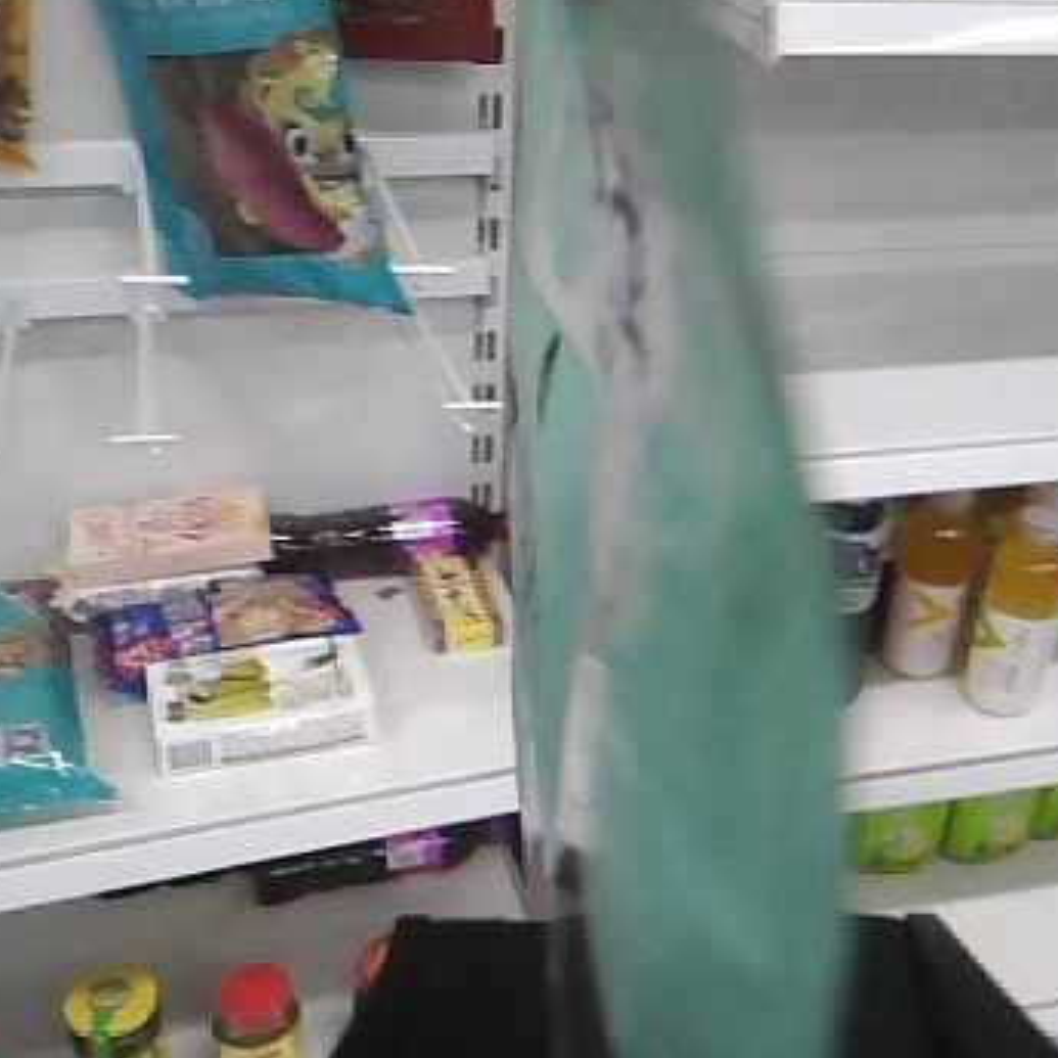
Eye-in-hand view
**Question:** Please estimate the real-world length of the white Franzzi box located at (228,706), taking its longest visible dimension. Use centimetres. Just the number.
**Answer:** 15.2

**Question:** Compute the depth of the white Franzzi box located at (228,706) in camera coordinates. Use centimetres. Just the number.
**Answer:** 107.8

